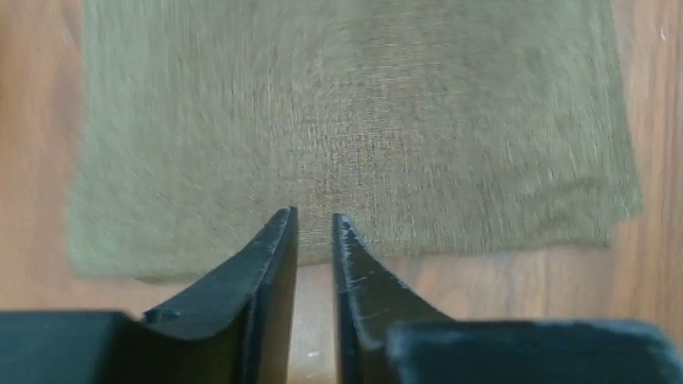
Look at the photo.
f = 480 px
the cloth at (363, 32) left-right relation to gripper = right
the cloth forward distance from tips along the tool axis = 4.3 inches
